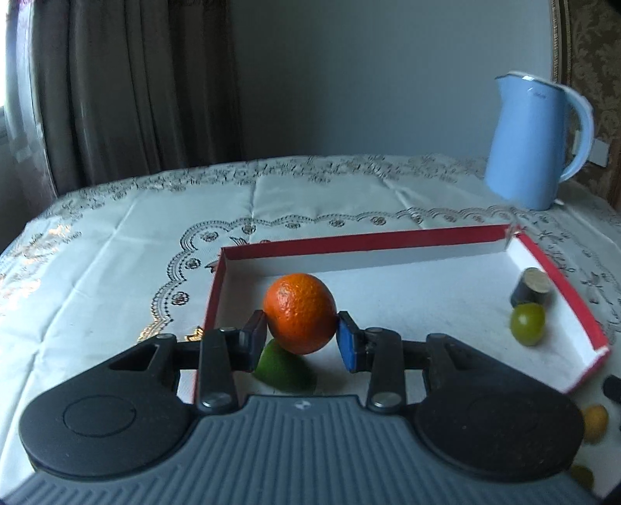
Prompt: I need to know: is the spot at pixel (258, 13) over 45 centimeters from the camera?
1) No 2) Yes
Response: 2)

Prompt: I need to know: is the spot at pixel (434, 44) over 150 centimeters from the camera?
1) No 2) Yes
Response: 1)

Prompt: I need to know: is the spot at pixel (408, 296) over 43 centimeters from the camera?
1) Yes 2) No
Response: 2)

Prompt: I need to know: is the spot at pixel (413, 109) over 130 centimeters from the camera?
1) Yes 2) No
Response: 2)

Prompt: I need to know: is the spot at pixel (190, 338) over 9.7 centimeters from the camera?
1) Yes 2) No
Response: 1)

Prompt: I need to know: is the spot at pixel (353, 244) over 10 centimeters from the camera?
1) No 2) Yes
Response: 2)

